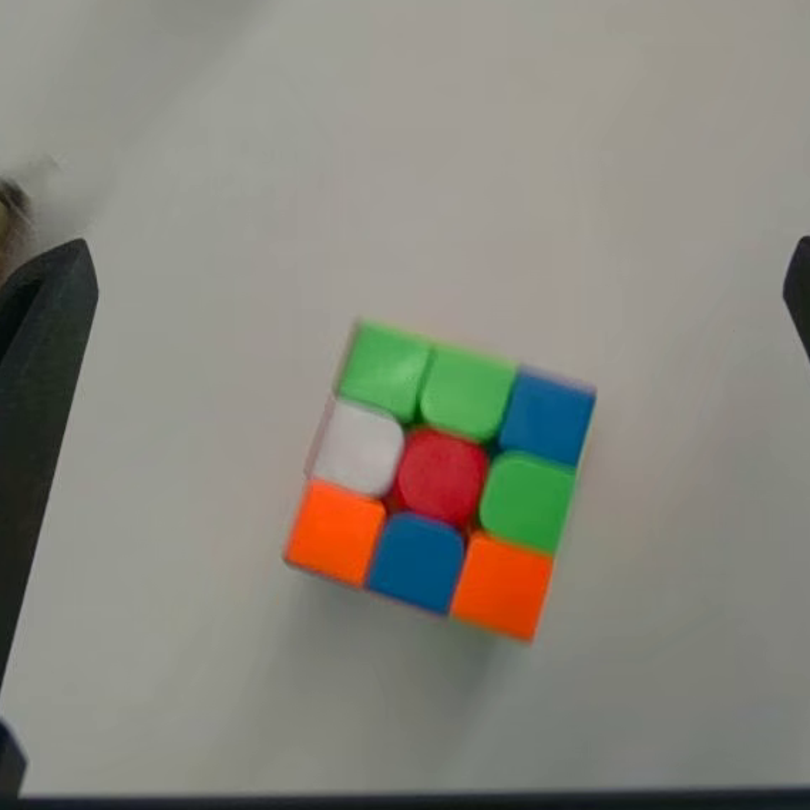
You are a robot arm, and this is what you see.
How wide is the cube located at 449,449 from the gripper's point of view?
I'd say 5.6 centimetres.
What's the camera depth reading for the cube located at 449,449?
It's roughly 19.9 centimetres from the lens.
